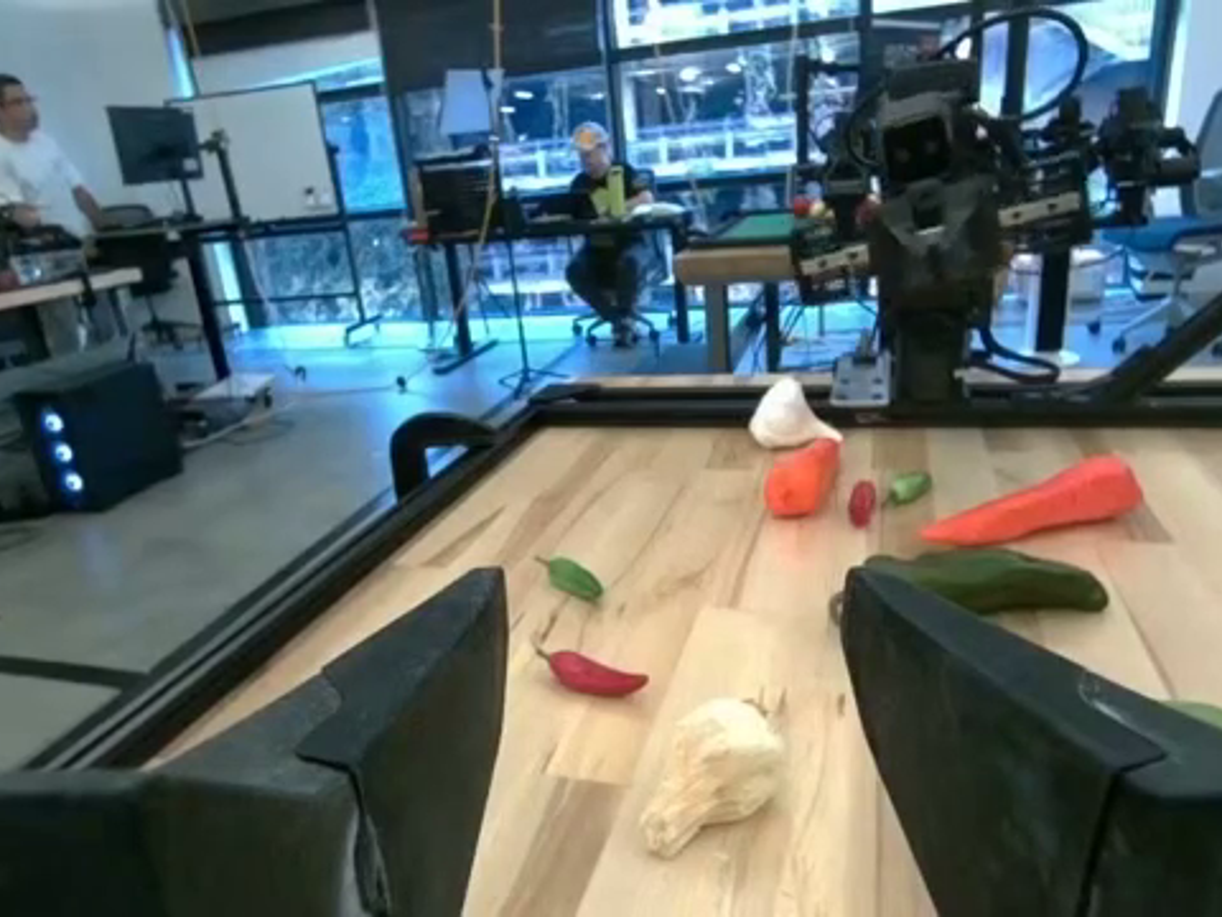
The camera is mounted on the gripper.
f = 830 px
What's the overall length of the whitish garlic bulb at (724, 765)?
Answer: roughly 5.9 centimeters
